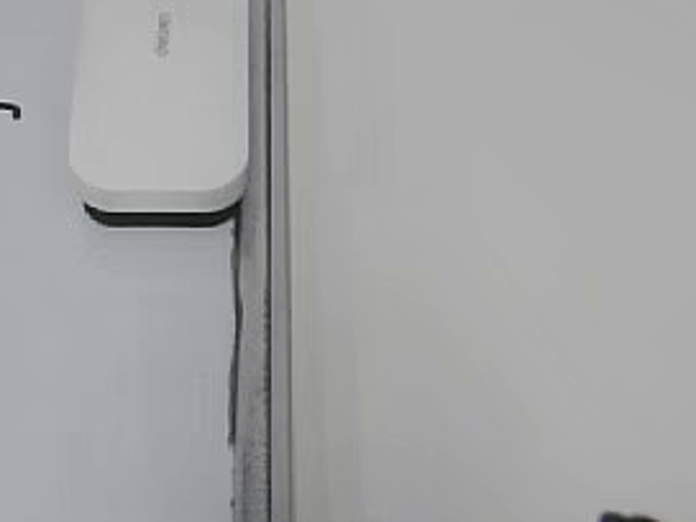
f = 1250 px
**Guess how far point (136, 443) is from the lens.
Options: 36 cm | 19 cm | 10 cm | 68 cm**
36 cm

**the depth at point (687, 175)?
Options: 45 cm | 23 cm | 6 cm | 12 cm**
45 cm

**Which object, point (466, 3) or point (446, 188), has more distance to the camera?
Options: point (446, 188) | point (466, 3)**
point (466, 3)

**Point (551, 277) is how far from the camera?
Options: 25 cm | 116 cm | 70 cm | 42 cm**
42 cm

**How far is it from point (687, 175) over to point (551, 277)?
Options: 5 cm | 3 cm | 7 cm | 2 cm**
7 cm

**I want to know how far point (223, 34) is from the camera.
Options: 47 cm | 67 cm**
47 cm

